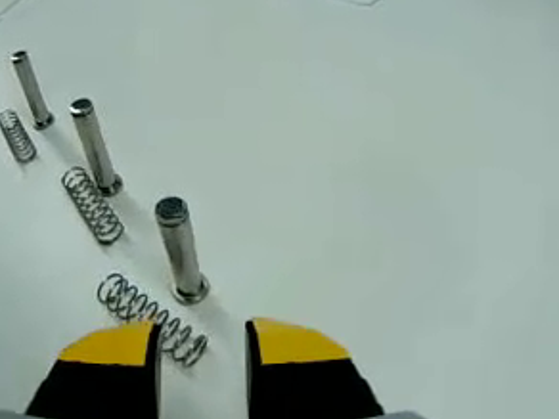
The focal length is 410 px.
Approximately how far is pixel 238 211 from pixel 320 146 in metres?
0.069

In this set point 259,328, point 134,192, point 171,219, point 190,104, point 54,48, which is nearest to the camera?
point 259,328

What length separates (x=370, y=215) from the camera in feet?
0.682

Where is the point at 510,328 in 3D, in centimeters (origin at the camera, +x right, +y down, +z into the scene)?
(11.1, 6.1, 16.5)

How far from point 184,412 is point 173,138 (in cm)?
16.3

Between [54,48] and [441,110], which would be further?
[54,48]

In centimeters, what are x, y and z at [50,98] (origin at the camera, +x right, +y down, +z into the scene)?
(-17.5, -8.1, 26.5)

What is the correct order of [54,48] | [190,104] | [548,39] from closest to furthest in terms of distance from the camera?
1. [190,104]
2. [54,48]
3. [548,39]

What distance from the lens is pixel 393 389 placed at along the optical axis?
14.9 cm

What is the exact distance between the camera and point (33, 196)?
20.2cm

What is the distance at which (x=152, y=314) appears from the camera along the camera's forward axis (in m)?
0.165

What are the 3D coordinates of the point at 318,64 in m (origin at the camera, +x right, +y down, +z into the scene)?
(0.033, -0.113, 0.303)

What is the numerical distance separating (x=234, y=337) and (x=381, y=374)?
63 millimetres

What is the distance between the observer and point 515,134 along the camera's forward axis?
0.255 metres

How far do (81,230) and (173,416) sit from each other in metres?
0.107

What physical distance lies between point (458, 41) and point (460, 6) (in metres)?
0.105

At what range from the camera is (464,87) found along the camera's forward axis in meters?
0.291

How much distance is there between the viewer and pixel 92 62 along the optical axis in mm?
301

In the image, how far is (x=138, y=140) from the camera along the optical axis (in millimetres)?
238

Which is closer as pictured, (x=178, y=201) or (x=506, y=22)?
(x=178, y=201)

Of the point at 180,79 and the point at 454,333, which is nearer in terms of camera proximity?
the point at 454,333

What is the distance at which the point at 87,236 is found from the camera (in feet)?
0.622

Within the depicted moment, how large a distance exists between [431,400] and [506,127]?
20.2 cm
